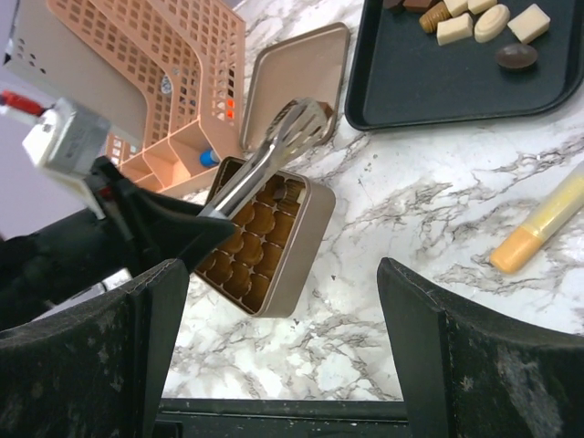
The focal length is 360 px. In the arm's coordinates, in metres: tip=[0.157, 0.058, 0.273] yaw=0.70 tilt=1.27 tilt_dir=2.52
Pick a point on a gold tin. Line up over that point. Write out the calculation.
Gold tin: pixel (301, 251)
Spot straight below the gripper: (461, 305)
Offset right in the picture ≈ -0.168 m
Offset up in the picture ≈ 0.074 m
Picture right, in the arm's axes = (cos(yaw), sin(yaw)) = (cos(0.70), sin(0.70)) = (0.765, 0.644)
Picture up, in the arm's axes = (-sin(yaw), cos(yaw)) = (-0.644, 0.765)
Move = offset right × picture right + offset up × picture up = -0.168 × (0.765, 0.644) + 0.074 × (-0.644, 0.765) = (-0.176, -0.052) m
New position = tip + move = (0.157, 0.058) + (-0.176, -0.052) = (-0.019, 0.006) m
Length of the move = √((-0.176)² + (-0.052)²) = 0.184 m
Lined up already (within 0.02 m)? 0.184 ≥ 0.02, so no
